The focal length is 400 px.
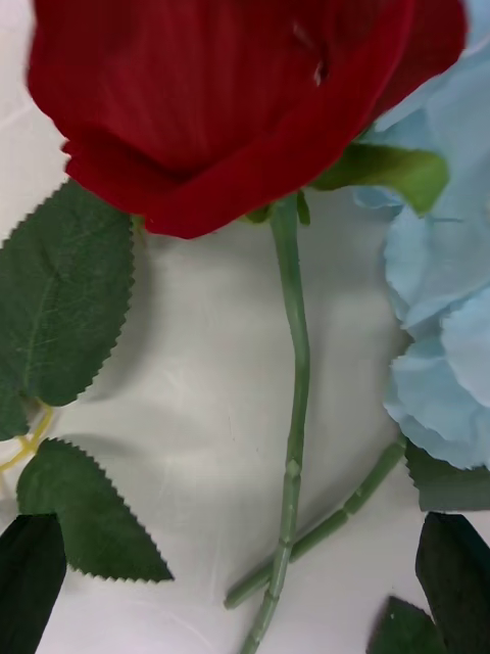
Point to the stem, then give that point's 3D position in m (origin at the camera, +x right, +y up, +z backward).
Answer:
(295, 409), at (0.018, -0.028, -0.137)

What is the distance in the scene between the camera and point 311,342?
0.131m

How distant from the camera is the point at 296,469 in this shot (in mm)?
145

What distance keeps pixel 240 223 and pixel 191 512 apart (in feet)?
0.348

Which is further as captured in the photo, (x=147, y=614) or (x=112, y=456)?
(x=147, y=614)

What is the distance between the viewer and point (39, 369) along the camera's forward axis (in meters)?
0.120

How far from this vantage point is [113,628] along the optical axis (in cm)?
16.4

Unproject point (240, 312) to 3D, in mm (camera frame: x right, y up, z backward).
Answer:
(-1, 5, -127)

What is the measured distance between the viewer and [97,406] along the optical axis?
135 mm

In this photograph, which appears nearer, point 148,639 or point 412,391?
point 412,391

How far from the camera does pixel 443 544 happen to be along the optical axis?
0.092 metres

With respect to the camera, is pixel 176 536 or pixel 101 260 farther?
pixel 176 536

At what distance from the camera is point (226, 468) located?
14.4 cm

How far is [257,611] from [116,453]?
9.2 centimetres

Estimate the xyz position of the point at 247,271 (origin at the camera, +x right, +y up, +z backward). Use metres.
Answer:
(0.001, 0.017, -0.123)

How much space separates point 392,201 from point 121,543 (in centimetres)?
12.3

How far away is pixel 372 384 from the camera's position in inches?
5.34

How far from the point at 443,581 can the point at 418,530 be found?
7.0 cm
